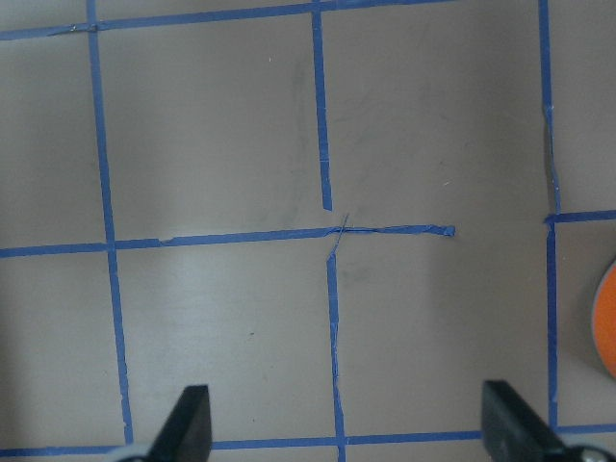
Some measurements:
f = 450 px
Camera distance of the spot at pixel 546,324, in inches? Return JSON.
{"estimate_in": 19.1}
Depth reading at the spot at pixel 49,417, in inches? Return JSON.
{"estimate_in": 20.3}
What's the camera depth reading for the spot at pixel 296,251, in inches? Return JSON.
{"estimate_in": 19.3}
